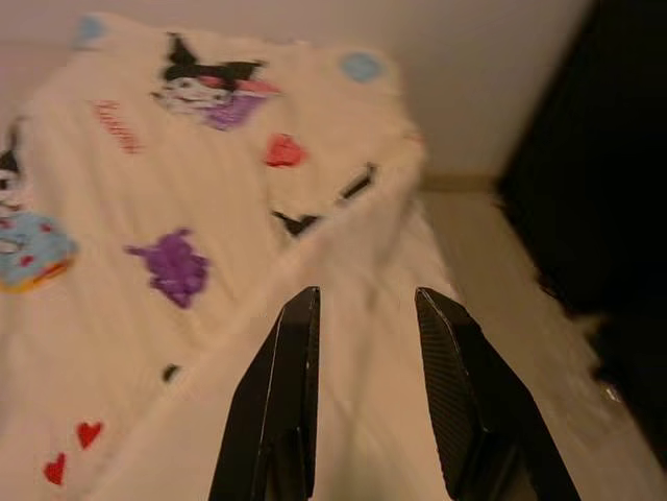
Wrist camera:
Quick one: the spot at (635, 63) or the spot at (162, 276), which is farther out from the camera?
The spot at (635, 63).
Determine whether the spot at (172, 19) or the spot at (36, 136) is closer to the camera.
The spot at (36, 136).
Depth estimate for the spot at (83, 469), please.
36 centimeters.
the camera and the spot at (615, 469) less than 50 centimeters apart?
No.
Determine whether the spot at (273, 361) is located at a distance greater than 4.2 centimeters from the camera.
Yes.
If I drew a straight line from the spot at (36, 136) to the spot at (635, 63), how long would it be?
103 centimeters.
